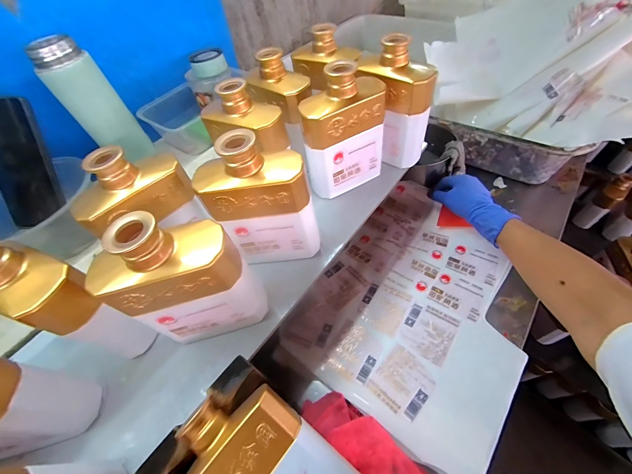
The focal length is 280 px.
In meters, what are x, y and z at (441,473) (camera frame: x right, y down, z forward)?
(0.137, 0.258, 0.302)

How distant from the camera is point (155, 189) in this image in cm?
29.0

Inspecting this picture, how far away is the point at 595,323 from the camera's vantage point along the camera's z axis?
0.277 metres

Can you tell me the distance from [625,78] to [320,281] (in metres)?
0.578

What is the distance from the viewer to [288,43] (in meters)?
0.726

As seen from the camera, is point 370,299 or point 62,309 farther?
point 370,299

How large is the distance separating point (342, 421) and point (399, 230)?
0.323m

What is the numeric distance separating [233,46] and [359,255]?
52.5 centimetres

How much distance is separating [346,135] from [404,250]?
0.237 metres

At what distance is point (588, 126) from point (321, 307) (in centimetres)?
51.0

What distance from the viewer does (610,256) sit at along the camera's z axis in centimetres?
67.3

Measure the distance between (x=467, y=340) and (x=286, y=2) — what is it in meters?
0.812

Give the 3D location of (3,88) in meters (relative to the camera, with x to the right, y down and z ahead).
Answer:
(-0.414, -0.197, 0.366)

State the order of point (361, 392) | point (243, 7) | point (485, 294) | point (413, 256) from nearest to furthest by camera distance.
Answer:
1. point (361, 392)
2. point (485, 294)
3. point (413, 256)
4. point (243, 7)

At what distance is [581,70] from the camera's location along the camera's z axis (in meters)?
0.463

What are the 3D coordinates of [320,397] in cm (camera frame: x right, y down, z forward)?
(0.6, 21.0, 36.3)

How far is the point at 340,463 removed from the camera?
253mm

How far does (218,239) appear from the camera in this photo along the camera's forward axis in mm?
230

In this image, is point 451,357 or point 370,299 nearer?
point 451,357

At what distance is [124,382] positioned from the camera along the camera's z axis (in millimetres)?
309

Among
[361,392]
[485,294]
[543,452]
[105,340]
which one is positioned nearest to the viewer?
[105,340]

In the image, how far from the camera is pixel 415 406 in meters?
0.348

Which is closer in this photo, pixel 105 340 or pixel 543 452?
pixel 105 340
